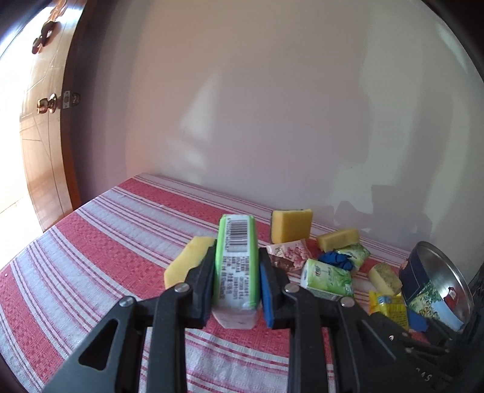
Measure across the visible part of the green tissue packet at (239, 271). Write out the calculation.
True size ≈ 2.3 cm
Endpoints: (215, 270), (259, 273)
Apparent size = √((259 - 215)² + (273 - 270)²) = 44 px
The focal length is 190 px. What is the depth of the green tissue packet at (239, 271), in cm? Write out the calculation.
Distance from the camera = focal length × true size / apparent size = 190 × 2.3 / 44 = 9.9 cm
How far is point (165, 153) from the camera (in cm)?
41.7
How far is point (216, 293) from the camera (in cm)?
8.3
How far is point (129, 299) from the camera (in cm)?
6.4
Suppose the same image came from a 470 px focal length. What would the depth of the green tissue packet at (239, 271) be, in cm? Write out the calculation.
Distance from the camera = focal length × true size / apparent size = 470 × 2.3 / 44 = 24.6 cm
